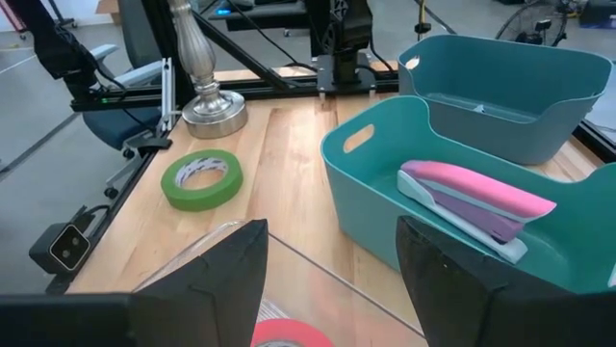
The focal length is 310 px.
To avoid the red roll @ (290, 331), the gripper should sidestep right.
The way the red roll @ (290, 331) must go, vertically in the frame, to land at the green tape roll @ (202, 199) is up.
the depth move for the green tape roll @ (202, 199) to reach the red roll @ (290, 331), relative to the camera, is closer
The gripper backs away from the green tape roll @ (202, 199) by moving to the right.
